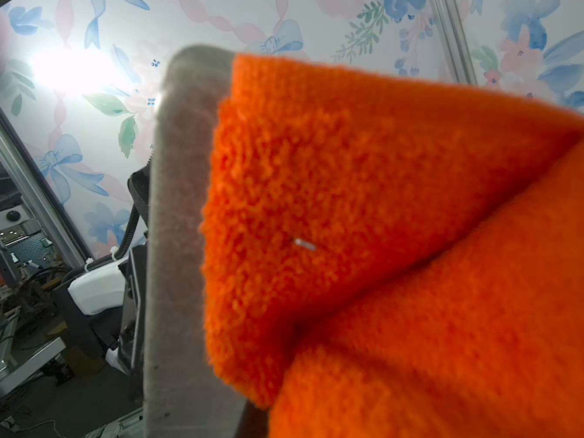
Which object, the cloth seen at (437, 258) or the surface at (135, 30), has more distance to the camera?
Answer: surface at (135, 30)
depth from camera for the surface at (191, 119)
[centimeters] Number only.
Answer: 6.0
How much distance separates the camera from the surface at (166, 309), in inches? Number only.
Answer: 3.4
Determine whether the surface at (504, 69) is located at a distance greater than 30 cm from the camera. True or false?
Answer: true
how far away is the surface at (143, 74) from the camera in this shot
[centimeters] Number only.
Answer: 63.4
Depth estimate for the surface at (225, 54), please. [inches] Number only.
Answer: 2.3
